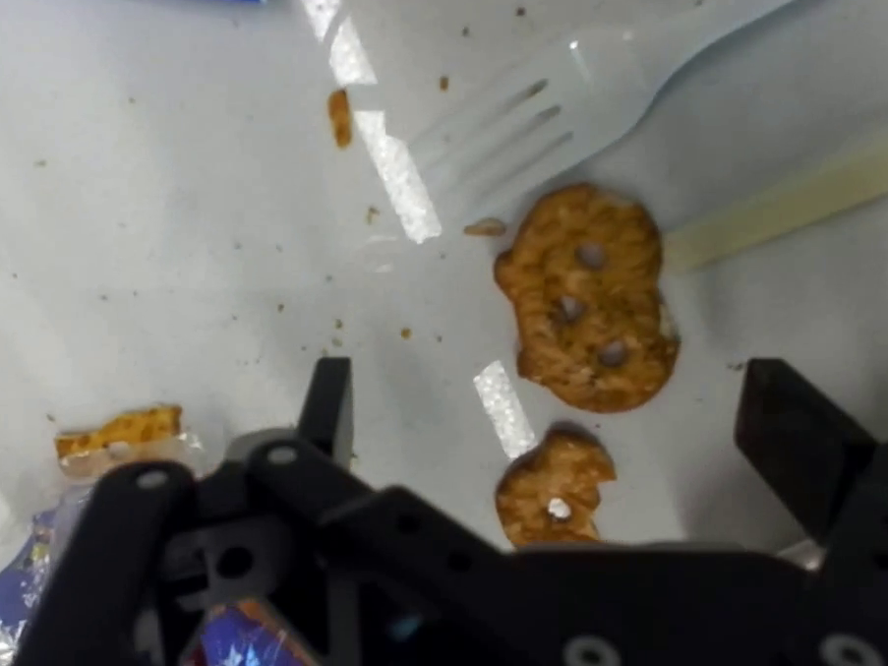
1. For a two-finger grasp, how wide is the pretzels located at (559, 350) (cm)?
3.6 centimetres
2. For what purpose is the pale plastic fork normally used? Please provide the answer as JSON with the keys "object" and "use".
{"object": "fork", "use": "picking up and eating food"}
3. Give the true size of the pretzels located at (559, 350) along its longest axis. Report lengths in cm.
6.0 centimetres
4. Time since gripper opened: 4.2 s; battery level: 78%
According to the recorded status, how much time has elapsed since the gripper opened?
4.2 s
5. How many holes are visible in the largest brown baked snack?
Three holes
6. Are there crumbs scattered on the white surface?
Yes, there are crumbs.
